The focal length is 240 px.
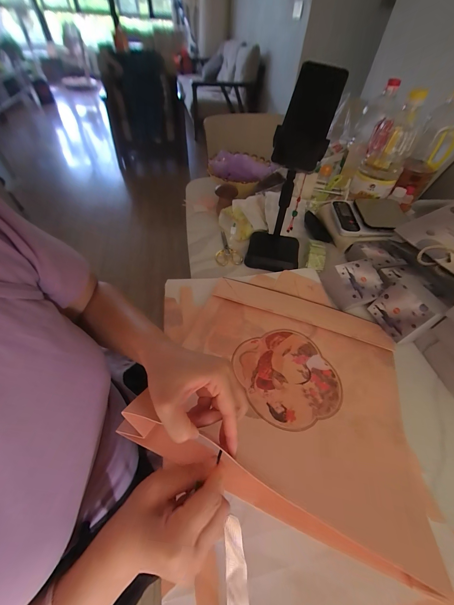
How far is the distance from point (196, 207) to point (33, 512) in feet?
2.31

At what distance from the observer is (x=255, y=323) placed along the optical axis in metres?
0.44

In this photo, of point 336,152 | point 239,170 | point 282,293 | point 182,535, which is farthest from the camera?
point 336,152

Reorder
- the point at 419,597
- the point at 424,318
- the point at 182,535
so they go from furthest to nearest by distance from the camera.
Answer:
the point at 424,318
the point at 419,597
the point at 182,535

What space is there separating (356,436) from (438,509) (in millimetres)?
123

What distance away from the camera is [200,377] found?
9.45 inches

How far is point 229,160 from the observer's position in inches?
28.68

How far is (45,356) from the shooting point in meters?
0.22

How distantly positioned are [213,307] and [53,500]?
32.5 centimetres

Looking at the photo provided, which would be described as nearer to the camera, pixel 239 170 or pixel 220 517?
pixel 220 517

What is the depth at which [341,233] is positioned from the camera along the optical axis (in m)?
0.59

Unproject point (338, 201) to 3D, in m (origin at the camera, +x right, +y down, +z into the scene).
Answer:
(0.302, -0.272, 0.641)

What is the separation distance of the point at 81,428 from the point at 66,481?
0.04 meters

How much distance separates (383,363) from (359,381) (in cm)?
6.5

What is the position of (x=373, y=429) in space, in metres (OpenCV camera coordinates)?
(0.204, 0.176, 0.329)

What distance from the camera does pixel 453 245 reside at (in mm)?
458

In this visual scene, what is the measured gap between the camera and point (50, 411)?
8.46 inches

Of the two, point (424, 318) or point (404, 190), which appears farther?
point (404, 190)

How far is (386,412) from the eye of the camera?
1.134 feet

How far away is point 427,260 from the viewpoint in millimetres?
456

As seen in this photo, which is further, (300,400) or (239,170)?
(239,170)

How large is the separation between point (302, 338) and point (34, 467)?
14.92 inches

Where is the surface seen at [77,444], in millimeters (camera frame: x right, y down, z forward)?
(-149, 141, 235)
